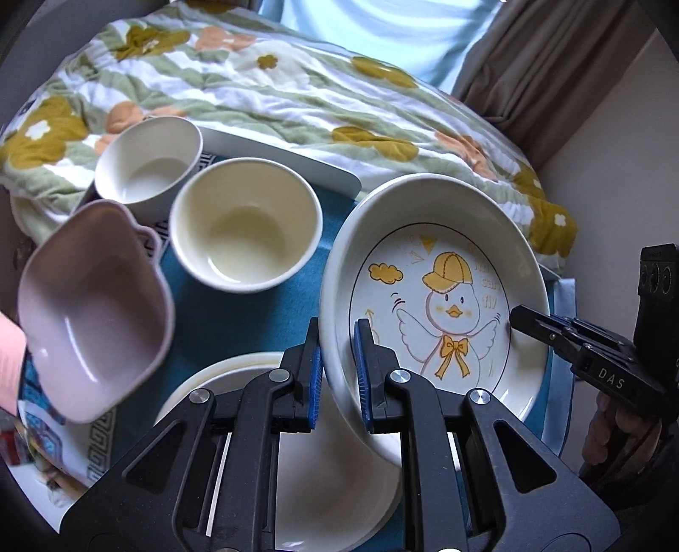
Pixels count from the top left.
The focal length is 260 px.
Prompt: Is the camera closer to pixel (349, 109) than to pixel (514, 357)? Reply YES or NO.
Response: NO

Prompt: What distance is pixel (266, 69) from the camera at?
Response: ~60.1 cm

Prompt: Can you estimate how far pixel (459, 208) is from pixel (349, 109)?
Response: ~61.3 cm

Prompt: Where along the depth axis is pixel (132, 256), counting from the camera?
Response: ~16.4 cm

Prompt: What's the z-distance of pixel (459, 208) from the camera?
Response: ~16.5 cm

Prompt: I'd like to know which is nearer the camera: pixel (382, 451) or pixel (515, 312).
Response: pixel (382, 451)

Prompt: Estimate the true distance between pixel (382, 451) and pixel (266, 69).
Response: ~85.5 cm

